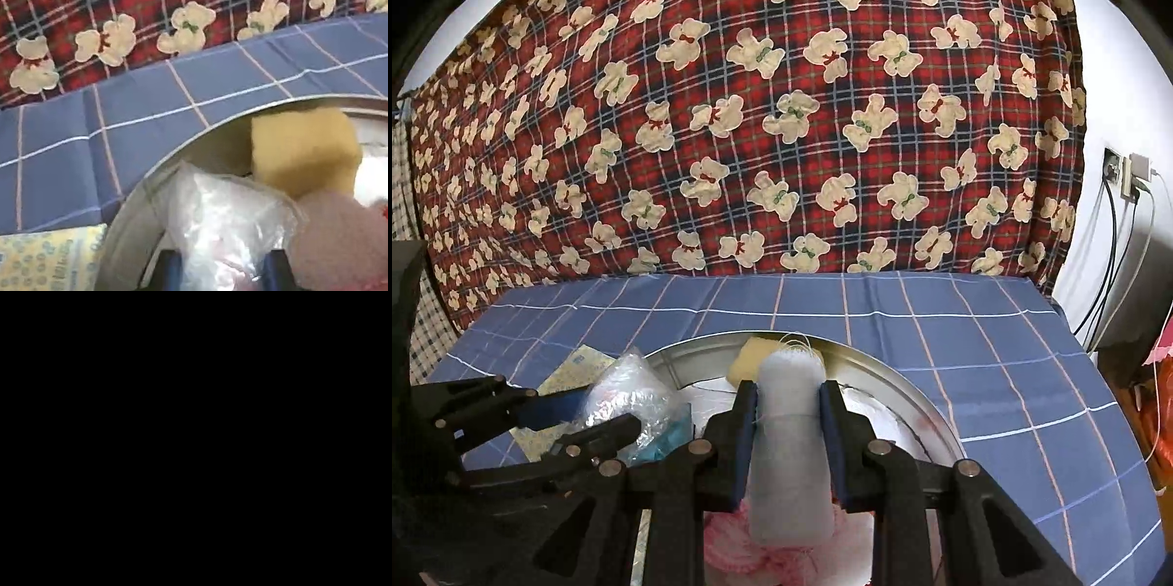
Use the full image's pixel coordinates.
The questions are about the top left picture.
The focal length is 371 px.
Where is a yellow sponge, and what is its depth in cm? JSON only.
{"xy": [301, 148], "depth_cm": 21.2}
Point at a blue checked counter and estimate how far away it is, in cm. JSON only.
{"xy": [39, 154], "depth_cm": 32.1}
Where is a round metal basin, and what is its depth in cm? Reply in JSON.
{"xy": [135, 215], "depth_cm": 19.3}
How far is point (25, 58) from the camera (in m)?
0.352
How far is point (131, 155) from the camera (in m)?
0.310
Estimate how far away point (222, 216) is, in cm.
12.3
